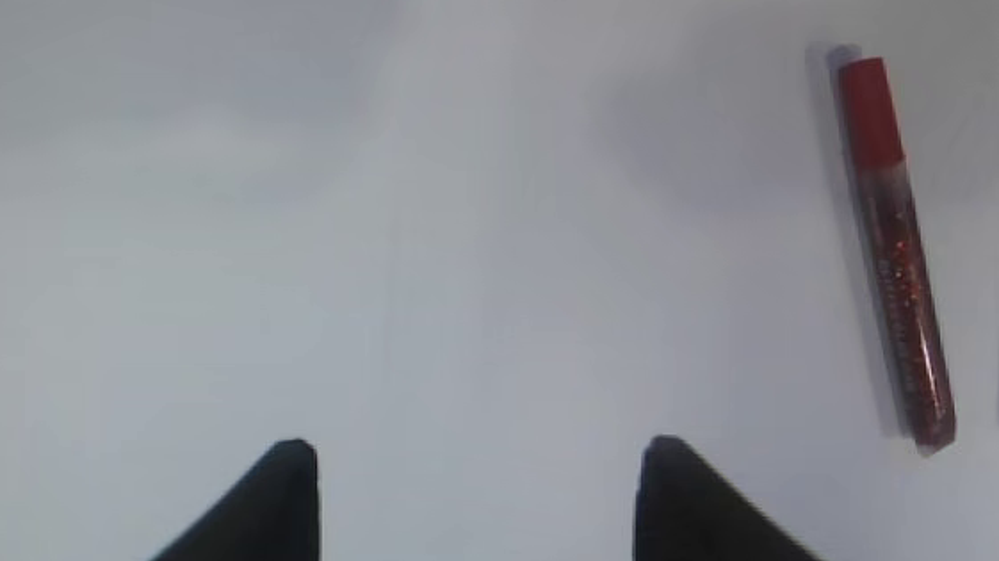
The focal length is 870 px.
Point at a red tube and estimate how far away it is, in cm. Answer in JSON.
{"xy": [884, 191], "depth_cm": 26.9}
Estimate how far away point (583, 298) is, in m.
0.275
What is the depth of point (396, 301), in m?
0.268
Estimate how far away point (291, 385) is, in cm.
26.8
